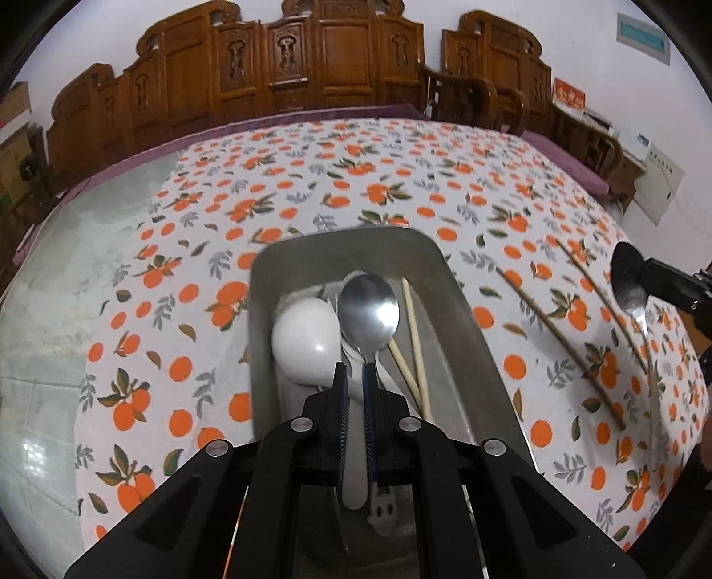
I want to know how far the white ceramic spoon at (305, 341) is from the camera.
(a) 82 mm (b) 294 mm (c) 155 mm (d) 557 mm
(c)
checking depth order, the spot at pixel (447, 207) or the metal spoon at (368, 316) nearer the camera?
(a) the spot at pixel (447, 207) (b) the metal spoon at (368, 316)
(b)
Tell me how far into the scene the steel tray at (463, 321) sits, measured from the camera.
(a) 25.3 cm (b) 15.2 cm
(b)
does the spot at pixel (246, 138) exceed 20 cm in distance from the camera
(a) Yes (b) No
(a)
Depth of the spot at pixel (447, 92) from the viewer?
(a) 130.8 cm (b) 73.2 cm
(b)
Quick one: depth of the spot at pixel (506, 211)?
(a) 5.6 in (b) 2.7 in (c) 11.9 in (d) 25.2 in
(c)
